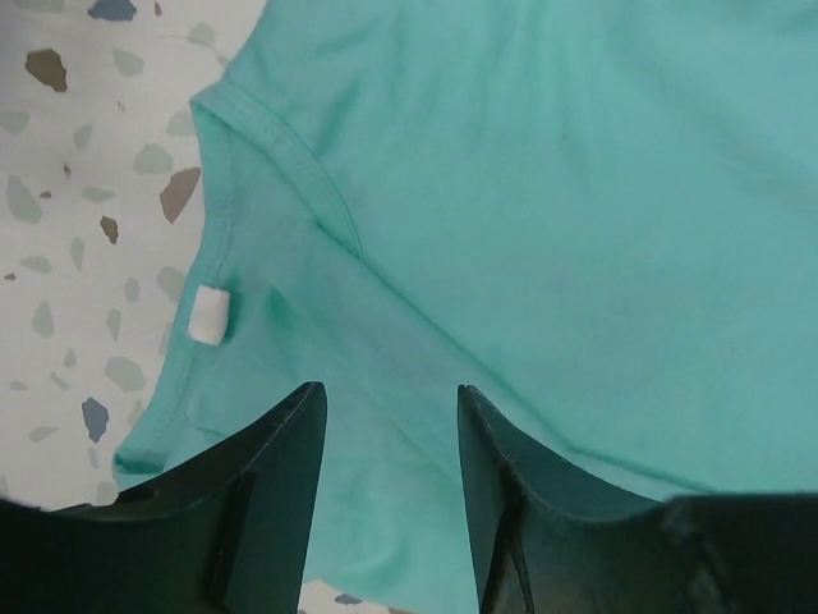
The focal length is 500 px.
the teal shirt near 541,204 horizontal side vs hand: right
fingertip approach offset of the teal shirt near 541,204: 10.5 centimetres
